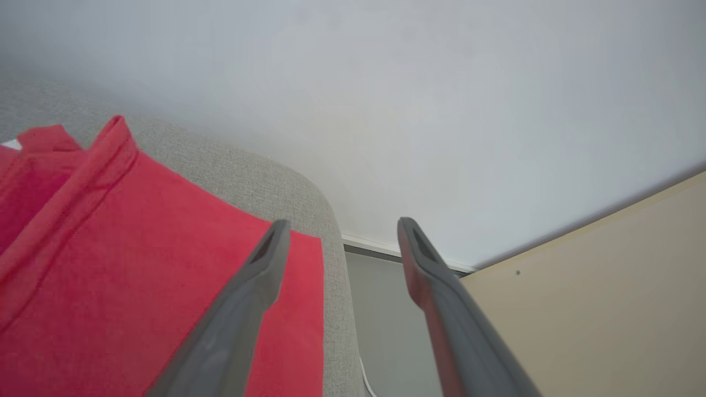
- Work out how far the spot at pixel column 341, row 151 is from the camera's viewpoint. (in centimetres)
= 42.4
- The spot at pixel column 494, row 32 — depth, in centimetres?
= 31.3
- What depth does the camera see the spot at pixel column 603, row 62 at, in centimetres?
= 35.5
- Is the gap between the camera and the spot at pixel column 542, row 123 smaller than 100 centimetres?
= yes
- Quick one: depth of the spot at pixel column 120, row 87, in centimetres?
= 30.8
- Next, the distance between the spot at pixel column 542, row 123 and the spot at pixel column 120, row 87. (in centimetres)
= 58.7
